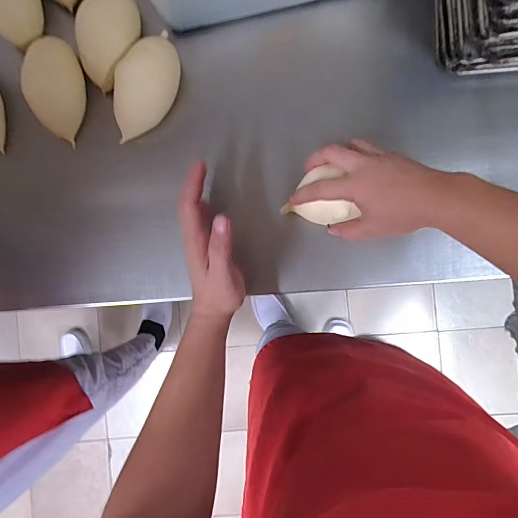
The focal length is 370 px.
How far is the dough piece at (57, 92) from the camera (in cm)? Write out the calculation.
Edge pixels: (55, 36), (55, 135)
Physical span ≈ 12.7 cm
Span in pixels = 135 - 36 = 99 px
Depth = focal length · physical span / span in pixels = 370 · 12.7 / 99 = 47.5 cm
